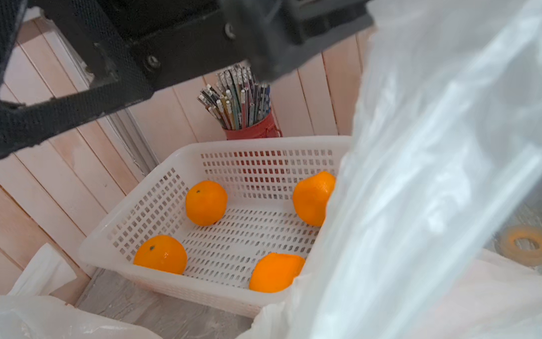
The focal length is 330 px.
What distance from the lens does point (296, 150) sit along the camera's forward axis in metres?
0.51

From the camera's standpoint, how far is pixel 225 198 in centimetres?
56.5

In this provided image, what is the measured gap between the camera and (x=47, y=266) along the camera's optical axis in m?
0.36

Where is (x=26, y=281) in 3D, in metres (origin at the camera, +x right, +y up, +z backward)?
(-0.246, -0.106, -0.331)

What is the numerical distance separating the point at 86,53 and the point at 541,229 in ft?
1.52

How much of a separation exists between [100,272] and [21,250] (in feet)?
0.40

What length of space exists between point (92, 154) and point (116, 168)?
0.06 m

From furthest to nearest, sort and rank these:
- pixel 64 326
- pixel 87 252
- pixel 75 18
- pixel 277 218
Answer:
pixel 277 218 → pixel 87 252 → pixel 64 326 → pixel 75 18

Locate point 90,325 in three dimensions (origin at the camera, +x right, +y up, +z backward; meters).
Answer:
(-0.148, -0.120, -0.265)

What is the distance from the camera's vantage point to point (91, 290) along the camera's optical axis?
537 mm

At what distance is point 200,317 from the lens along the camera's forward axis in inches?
16.71

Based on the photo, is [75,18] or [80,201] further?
[80,201]

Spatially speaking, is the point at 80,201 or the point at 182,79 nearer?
the point at 182,79

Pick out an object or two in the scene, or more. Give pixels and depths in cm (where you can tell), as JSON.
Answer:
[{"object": "plastic bag", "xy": [529, 336]}, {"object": "white perforated basket", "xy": [136, 217], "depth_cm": 51.3}]

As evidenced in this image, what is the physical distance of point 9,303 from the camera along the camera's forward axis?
0.26 metres

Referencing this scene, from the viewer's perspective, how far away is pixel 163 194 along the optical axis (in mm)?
562

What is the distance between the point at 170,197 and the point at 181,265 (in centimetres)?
13.1

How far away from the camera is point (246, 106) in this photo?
1.803ft
